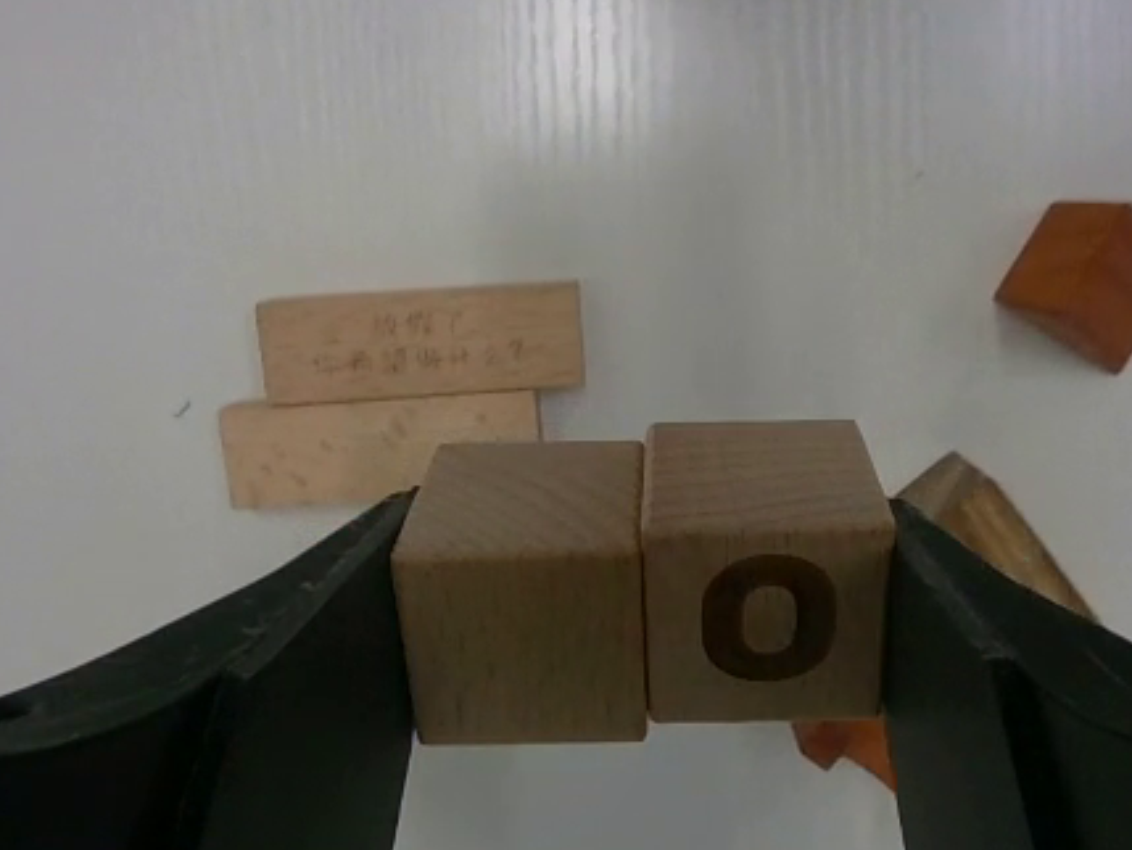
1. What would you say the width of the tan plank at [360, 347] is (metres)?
approximately 0.024 metres
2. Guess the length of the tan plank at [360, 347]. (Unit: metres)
approximately 0.074 metres
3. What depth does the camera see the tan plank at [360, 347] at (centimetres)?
approximately 24.1 centimetres
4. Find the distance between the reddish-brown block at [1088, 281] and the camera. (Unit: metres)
approximately 0.230 metres
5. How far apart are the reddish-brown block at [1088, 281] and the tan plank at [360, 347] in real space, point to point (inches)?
approximately 6.6 inches
